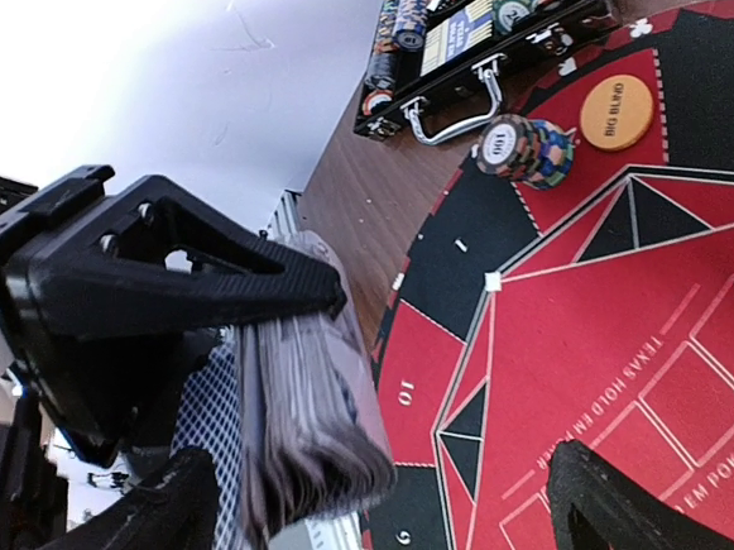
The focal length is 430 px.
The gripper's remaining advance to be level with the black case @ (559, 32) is 212mm.
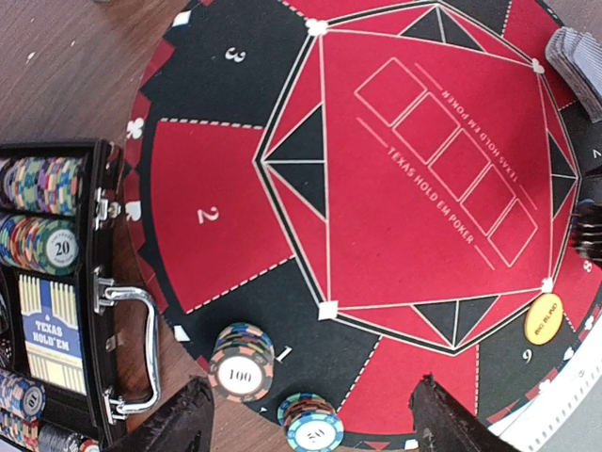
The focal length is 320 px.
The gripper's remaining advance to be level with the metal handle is 81mm.
